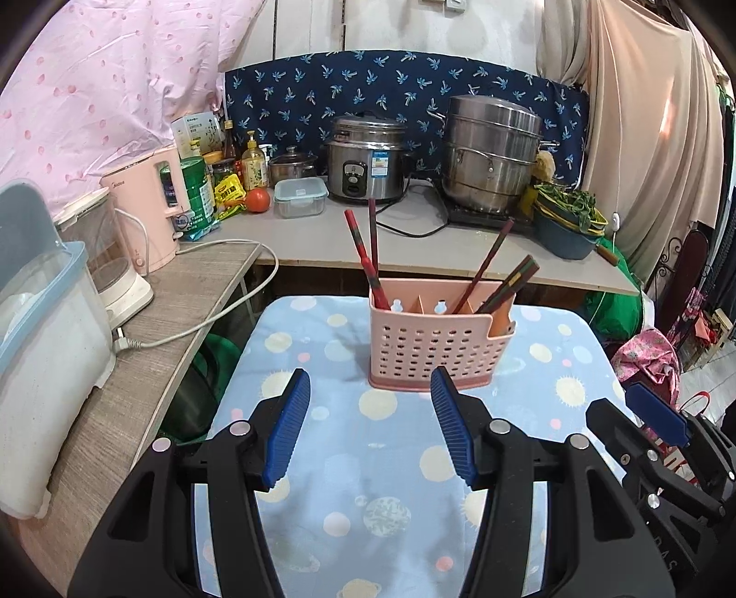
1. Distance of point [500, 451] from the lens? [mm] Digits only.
64
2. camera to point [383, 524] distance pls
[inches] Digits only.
9.2
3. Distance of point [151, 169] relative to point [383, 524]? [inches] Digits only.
27.3
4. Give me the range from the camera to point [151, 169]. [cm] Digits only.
39.5
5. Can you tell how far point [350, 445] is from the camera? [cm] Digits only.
31.3
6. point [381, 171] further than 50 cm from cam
Yes.
